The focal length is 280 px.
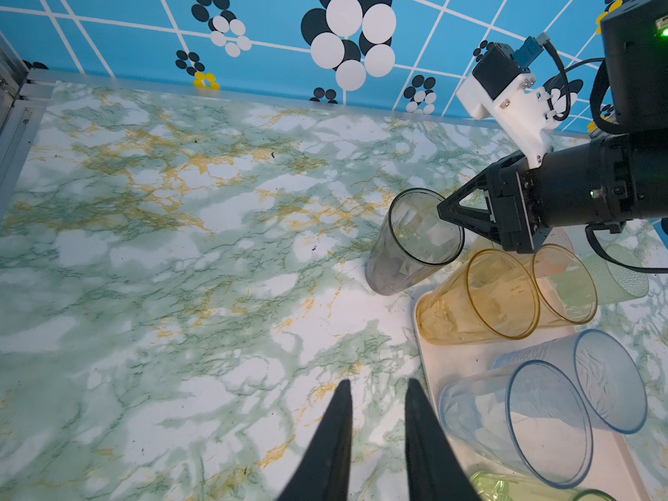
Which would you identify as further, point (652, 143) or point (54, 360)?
point (54, 360)

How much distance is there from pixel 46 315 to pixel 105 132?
8.76 inches

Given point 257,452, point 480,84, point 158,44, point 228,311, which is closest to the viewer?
point 480,84

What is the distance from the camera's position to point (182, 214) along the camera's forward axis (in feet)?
1.27

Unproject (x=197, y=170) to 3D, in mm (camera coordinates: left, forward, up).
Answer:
(181, 413, 104)

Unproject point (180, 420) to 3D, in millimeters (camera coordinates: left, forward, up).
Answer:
(142, 308, -151)

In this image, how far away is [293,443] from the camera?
31.0 cm

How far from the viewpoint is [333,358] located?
0.34 metres

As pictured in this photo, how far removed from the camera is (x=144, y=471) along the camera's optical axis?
0.29 metres

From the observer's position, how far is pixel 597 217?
0.17 meters

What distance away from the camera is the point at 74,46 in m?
0.44

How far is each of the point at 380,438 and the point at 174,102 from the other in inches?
20.20

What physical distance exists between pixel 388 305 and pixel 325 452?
0.32 m

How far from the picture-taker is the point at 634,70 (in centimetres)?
12.3

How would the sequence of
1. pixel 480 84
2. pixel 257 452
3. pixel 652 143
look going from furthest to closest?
1. pixel 257 452
2. pixel 480 84
3. pixel 652 143

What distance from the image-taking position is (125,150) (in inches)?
16.10

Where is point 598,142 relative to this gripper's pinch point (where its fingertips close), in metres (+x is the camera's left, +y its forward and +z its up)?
(-0.170, 0.069, 0.115)

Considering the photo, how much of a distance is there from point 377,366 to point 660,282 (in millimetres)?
623

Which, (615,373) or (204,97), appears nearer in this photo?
(615,373)

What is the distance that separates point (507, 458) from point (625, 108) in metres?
0.25

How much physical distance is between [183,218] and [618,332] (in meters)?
0.69

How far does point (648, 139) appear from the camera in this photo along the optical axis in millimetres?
140

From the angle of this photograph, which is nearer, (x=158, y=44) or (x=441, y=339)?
(x=441, y=339)

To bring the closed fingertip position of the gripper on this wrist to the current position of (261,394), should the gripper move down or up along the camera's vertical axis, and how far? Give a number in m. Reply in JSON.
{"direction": "down", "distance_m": 0.096}

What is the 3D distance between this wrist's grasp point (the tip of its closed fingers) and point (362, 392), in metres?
0.26

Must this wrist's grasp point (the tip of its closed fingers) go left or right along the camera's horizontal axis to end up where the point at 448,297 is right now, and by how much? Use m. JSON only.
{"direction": "right", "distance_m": 0.106}

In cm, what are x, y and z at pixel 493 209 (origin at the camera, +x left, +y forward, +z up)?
(-12.9, 20.7, 3.1)
